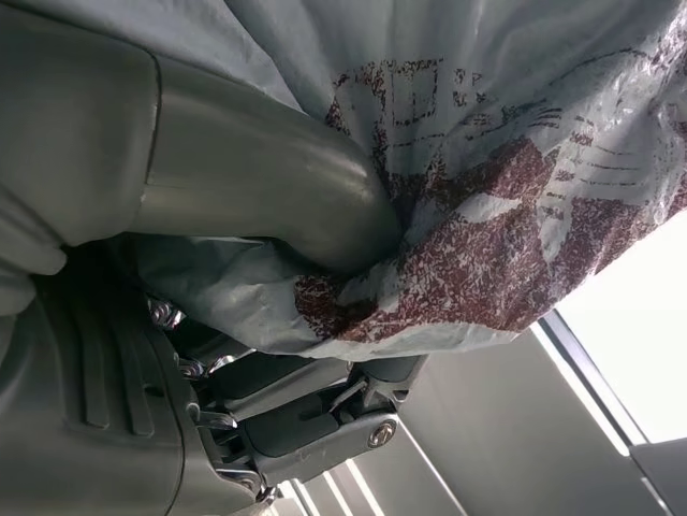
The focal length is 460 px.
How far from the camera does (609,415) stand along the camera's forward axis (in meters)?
2.72

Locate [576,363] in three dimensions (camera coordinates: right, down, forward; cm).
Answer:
(145.4, 65.8, 282.4)

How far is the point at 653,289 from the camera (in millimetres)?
2409

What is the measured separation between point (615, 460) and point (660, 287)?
1.10 metres

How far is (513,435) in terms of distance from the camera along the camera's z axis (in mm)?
3037

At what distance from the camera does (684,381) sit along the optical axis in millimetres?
2399

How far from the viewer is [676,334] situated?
236.8 cm

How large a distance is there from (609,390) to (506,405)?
2.087 ft

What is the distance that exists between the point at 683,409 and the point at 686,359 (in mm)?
298

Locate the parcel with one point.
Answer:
[542,161]

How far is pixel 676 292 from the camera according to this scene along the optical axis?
7.604 feet

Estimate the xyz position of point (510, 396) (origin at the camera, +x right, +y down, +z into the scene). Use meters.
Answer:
(1.111, 0.917, 3.029)

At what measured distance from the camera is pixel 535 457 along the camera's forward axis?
2.97m

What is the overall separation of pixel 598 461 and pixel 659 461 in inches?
12.99

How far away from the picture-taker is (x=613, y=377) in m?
2.72
